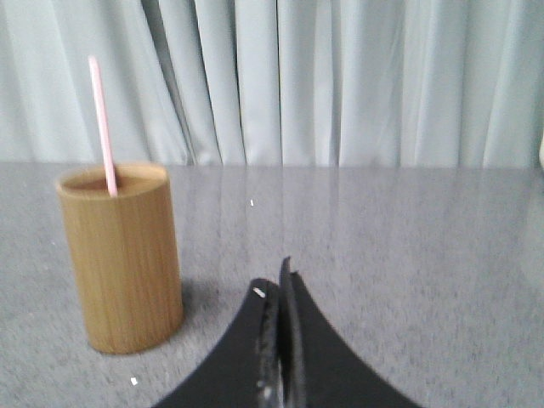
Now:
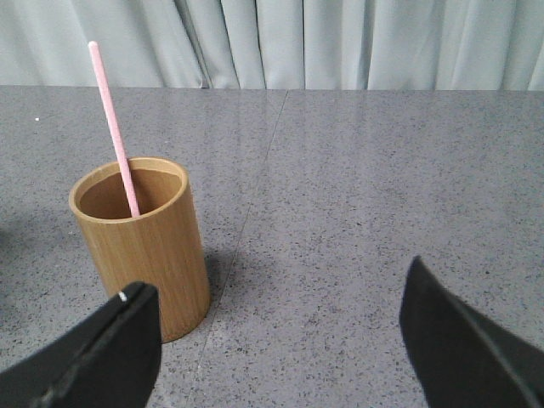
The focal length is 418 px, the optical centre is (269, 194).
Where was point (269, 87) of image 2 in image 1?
[250, 163]
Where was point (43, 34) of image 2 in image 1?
[43, 114]
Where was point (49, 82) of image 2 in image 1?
[42, 158]
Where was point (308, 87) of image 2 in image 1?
[285, 164]
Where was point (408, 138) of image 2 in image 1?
[377, 198]
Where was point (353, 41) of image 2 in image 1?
[324, 122]
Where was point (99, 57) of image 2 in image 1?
[99, 78]
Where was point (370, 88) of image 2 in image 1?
[341, 165]
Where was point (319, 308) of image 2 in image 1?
hidden
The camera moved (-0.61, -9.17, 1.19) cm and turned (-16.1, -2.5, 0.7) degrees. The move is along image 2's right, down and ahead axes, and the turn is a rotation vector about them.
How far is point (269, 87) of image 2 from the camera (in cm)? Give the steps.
In image 1: (250, 163)
Lens distortion: small
With the camera's turn undone = (250, 163) rotated by (16.1, 2.5, -0.7) degrees = (267, 39)
Shift in y = 39 - 87 = -48 px
Pixels from centre = 39 - 194 = -155 px
Depth = (focal length · move down - pixels from centre · move ahead) / shift = (418 · (-9.17) - (-155) · 1.19) / (-48) = (-3833.06 - (-184.45)) / (-48) = -3648.61 / (-48) = 76.0 cm
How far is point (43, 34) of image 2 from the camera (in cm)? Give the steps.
In image 1: (43, 114)
Lens distortion: small
With the camera's turn undone = (43, 114) rotated by (16.1, 2.5, -0.7) degrees = (44, -12)
Shift in y = -12 - 34 = -46 px
Pixels from centre = -12 - 194 = -206 px
Depth = (focal length · move down - pixels from centre · move ahead) / shift = (418 · (-9.17) - (-206) · 1.19) / (-46) = (-3833.06 - (-245.14)) / (-46) = -3587.92 / (-46) = 78.0 cm
